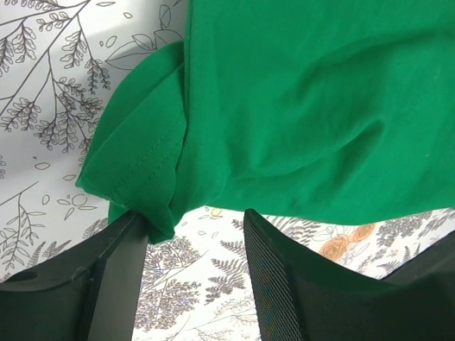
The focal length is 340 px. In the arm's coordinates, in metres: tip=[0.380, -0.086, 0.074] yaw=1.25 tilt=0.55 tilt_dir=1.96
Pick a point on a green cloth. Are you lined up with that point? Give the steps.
Green cloth: at (317, 94)
Spot straight below the gripper: (174, 189)
Error right in the image ~ 0.099 m
Error up in the image ~ 0.030 m
Image right, in the arm's axes = (cos(yaw), sin(yaw)) = (cos(1.25), sin(1.25)) = (0.315, 0.949)
Image up, in the arm's axes = (-sin(yaw), cos(yaw)) = (-0.949, 0.315)
Move = error right * image right + error up * image up = 0.099 * (0.315, 0.949) + 0.030 * (-0.949, 0.315) = (0.003, 0.103) m
Goal = tip + move = (0.380, -0.086) + (0.003, 0.103) = (0.383, 0.017) m
Distance to move = sqrt(0.003**2 + 0.103**2) = 0.103 m
Lined up (within 0.02 m)? 0.103 >= 0.02, so no
